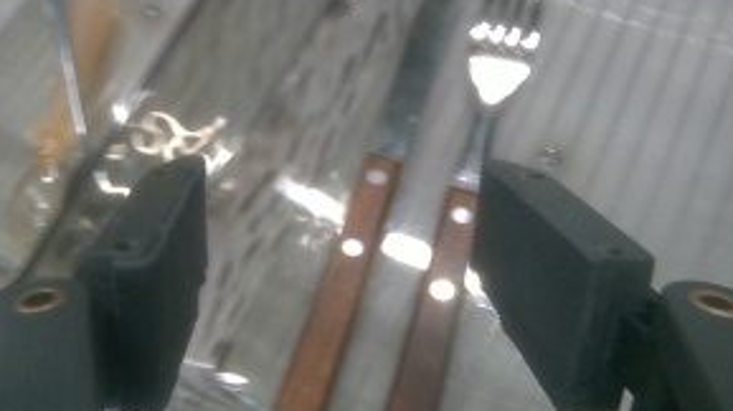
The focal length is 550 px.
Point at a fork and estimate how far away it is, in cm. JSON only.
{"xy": [505, 36], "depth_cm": 22.8}
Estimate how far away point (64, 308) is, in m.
0.07
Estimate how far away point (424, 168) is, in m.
0.21
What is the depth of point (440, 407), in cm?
18.0
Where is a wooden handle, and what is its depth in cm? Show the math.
Location: (325, 331)
Edges: (321, 285), (359, 299)
Apparent span = sqrt((359 - 321)^2 + (299 - 285)^2) = 40 px
Actual span ≈ 1.4 cm
Distance from the camera = focal length * actual span / apparent span = 550 * 1.4 / 40 = 19.2 cm
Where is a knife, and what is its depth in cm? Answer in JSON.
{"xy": [308, 384], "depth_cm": 18.7}
